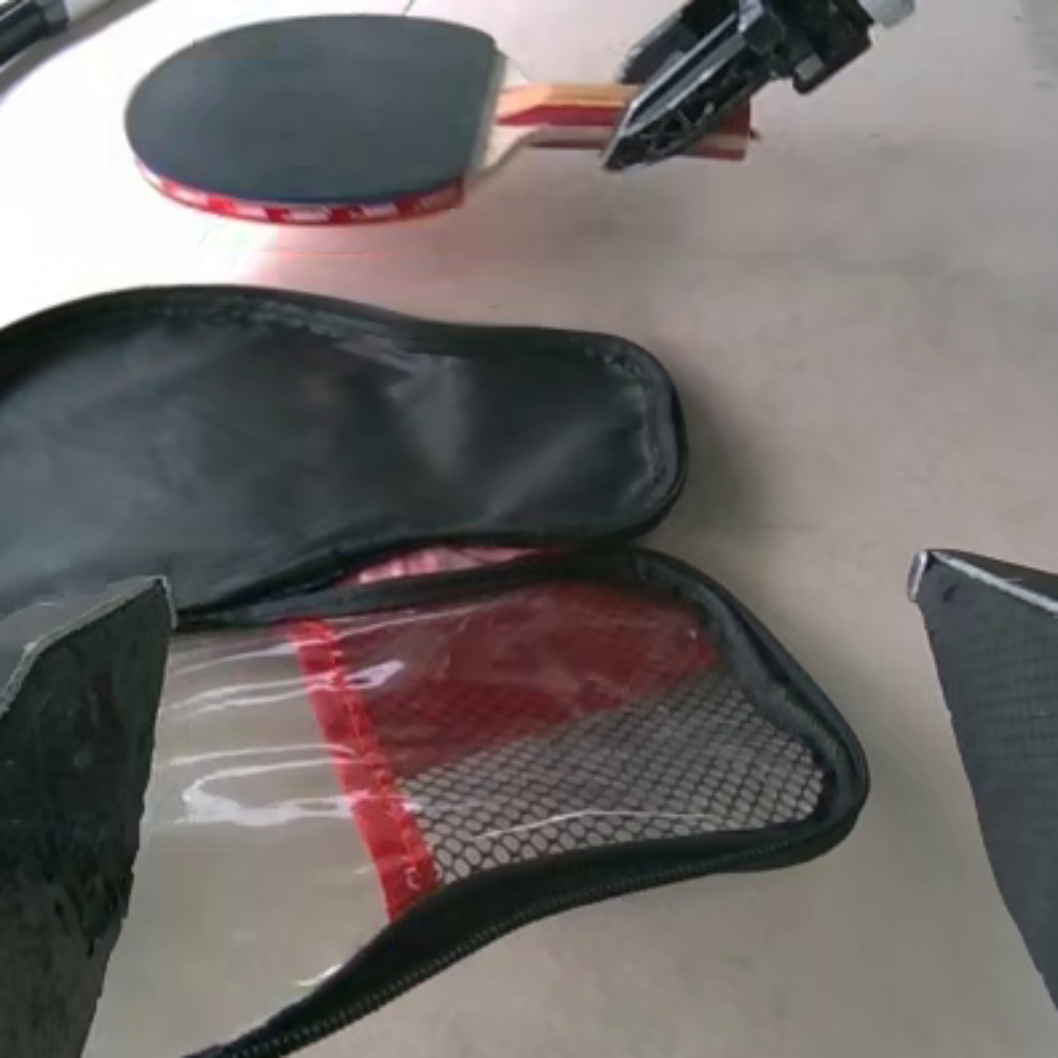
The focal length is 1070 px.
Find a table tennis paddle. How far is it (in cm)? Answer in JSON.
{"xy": [309, 121], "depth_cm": 40.4}
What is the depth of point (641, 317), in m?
0.384
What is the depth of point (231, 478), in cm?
33.6
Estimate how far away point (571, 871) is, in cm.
20.0
